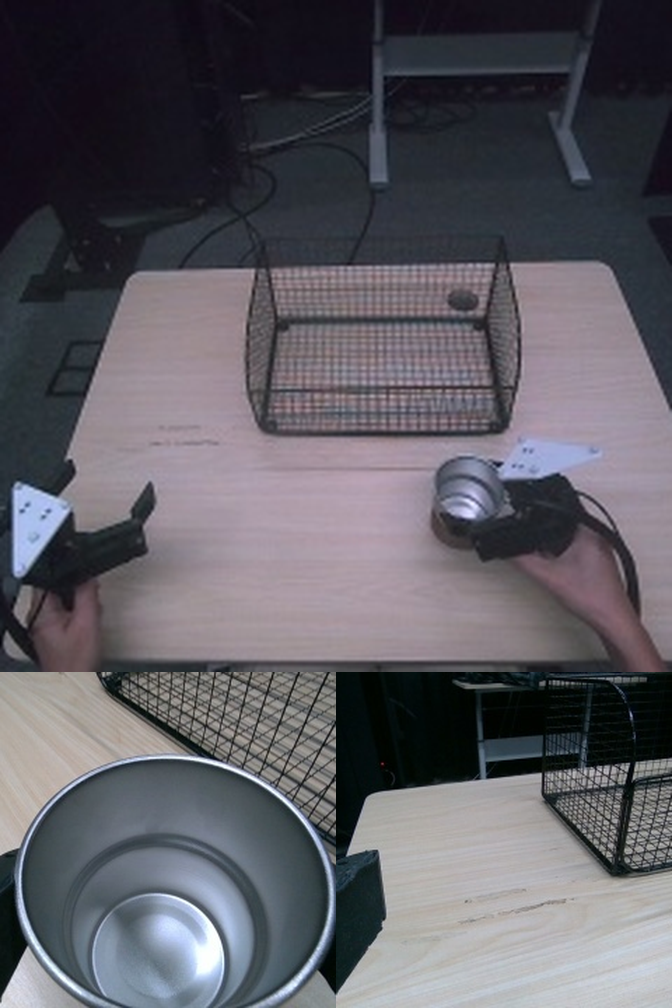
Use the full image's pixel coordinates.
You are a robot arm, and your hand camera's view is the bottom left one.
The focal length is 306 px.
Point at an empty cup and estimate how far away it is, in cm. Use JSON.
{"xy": [175, 903], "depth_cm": 12.0}
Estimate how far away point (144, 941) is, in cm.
11.1
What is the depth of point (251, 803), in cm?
8.4
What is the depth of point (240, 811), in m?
0.09
